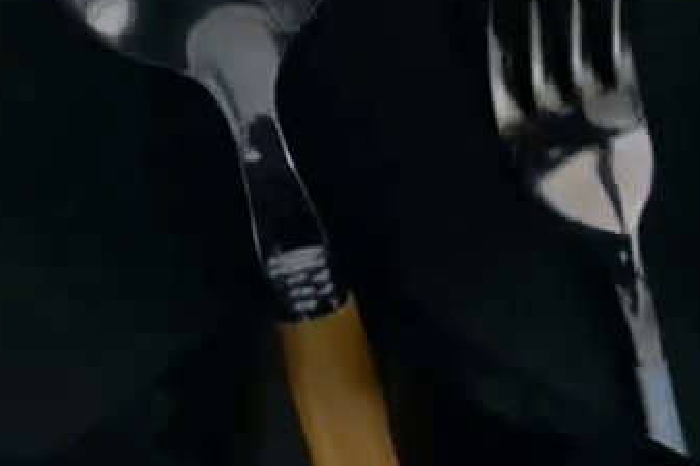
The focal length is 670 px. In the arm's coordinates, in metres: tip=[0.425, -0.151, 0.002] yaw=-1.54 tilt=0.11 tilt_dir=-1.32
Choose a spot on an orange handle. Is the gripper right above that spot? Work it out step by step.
Orange handle: at (330, 361)
Spot straight below the gripper: (334, 332)
Error right in the picture ≈ -0.003 m
Error up in the picture ≈ 0.000 m
Picture right, in the arm's axes = (cos(yaw), sin(yaw)) = (cos(-1.54), sin(-1.54)) = (0.031, -1.000)
Picture up, in the arm's axes = (-sin(yaw), cos(yaw)) = (1.000, 0.031)
Move = error right · picture right + error up · picture up = -0.003 · (0.031, -1.000) + 0.000 · (1.000, 0.031) = (0.000, 0.003) m
Goal = tip + move = (0.425, -0.151) + (0.000, 0.003) = (0.425, -0.148) m
Length of the move = √(0.000² + 0.003²) = 0.003 m
Lined up (within 0.02 m)? 0.003 < 0.02, so yes
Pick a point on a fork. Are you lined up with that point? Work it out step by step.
Fork: at (572, 133)
Spot straight below the gripper: (334, 332)
Error right in the picture ≈ 0.034 m
Error up in the picture ≈ 0.033 m
Picture right, in the arm's axes = (cos(yaw), sin(yaw)) = (cos(-1.54), sin(-1.54)) = (0.031, -1.000)
Picture up, in the arm's axes = (-sin(yaw), cos(yaw)) = (1.000, 0.031)
Move = error right · picture right + error up · picture up = 0.034 · (0.031, -1.000) + 0.033 · (1.000, 0.031) = (0.034, -0.033) m
Goal = tip + move = (0.425, -0.151) + (0.034, -0.033) = (0.459, -0.184) m
Length of the move = √(0.034² + (-0.033)²) = 0.047 m
Lined up (within 0.02 m)? 0.047 ≥ 0.02, so no
